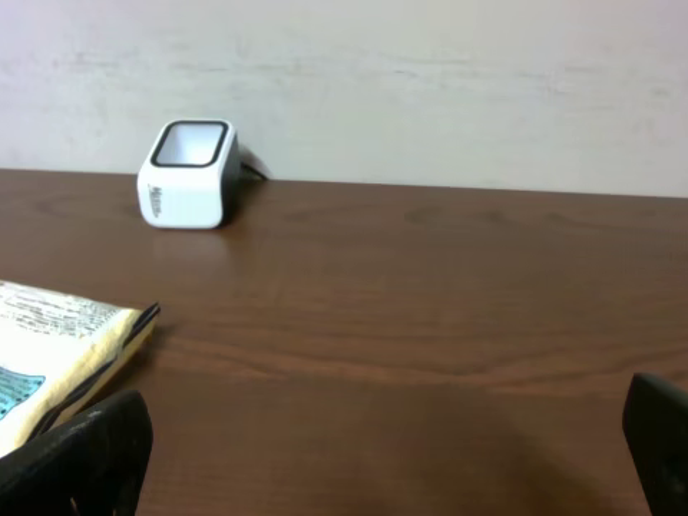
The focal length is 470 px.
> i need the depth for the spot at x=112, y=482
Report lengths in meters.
0.084 m.
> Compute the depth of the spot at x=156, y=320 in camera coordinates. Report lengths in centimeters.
37.8 cm.
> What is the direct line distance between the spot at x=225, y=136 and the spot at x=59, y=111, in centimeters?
25.3 cm.
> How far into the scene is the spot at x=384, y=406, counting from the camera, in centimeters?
29.6 cm.
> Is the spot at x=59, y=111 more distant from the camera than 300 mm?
Yes.
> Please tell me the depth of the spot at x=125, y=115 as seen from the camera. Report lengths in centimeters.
59.6 cm.
